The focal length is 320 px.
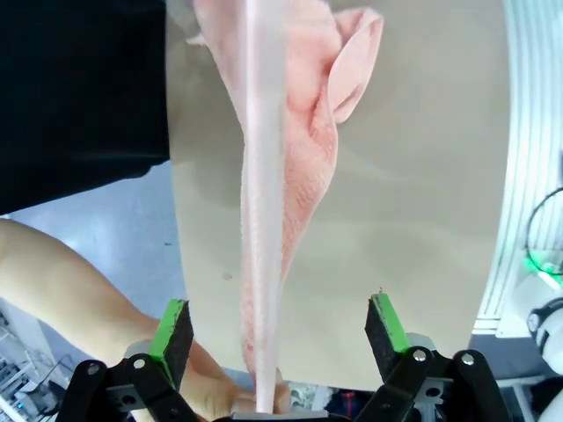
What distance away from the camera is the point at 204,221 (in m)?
0.602

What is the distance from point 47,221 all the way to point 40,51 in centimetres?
237.5

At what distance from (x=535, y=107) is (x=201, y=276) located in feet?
2.610

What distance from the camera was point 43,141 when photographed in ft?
1.106

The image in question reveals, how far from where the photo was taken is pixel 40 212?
2064 millimetres

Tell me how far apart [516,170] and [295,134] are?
48.4cm

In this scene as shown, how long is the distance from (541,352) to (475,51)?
578 millimetres

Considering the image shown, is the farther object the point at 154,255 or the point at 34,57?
the point at 154,255

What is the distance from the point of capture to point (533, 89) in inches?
18.74

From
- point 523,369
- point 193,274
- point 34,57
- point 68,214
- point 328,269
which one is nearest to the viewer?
point 34,57

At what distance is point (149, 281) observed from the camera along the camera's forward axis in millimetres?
1894

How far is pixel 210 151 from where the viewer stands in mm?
556

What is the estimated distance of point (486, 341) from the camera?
4.952ft

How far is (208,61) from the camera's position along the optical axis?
506mm

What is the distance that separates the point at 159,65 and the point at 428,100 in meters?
0.481

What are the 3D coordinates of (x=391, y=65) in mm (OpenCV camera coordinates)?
(169, -232, 434)

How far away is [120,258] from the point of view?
1908 mm

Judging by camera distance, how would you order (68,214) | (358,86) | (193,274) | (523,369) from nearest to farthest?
(358,86) → (193,274) → (523,369) → (68,214)

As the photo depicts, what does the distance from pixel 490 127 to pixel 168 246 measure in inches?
66.82

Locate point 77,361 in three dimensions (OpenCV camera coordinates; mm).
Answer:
(-2008, 1440, 2478)

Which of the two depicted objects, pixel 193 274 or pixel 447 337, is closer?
pixel 447 337

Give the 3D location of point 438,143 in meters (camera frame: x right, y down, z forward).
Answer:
(0.247, -0.114, 0.450)

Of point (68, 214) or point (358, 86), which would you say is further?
point (68, 214)
